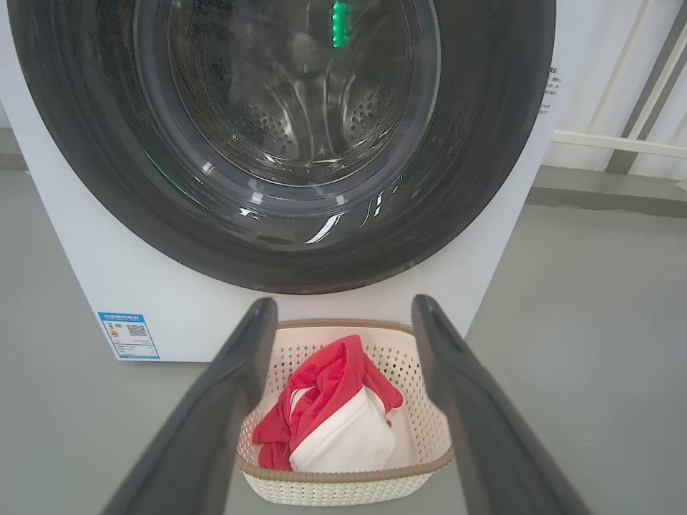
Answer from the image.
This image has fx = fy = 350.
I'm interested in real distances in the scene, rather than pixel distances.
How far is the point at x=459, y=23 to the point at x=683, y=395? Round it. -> about 94cm
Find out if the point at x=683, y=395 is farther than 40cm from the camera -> yes
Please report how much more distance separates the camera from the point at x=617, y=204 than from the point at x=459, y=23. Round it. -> about 112cm
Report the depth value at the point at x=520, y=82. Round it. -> about 35cm
